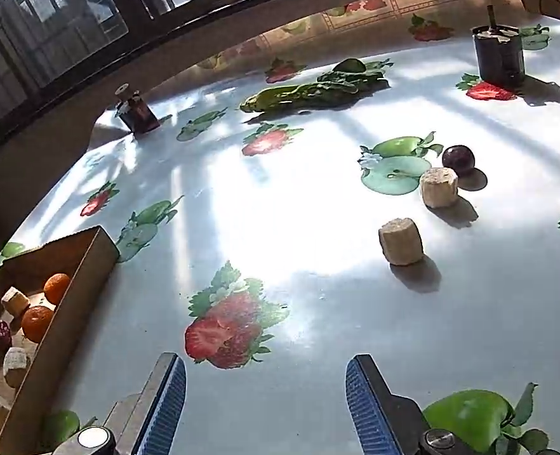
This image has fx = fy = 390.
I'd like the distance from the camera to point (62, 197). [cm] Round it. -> Approximately 59 cm
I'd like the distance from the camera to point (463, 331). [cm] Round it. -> Approximately 18 cm
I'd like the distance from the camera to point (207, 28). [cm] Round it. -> Approximately 120 cm
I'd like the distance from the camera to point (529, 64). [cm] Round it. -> Approximately 39 cm
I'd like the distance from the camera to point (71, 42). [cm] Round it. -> Approximately 140 cm
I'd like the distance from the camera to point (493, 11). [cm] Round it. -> Approximately 34 cm
